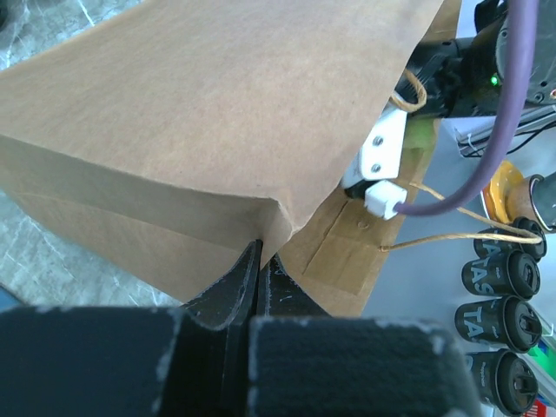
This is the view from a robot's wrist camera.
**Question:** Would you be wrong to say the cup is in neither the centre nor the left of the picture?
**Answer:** no

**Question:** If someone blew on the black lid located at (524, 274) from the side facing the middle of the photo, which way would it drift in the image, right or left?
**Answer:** right

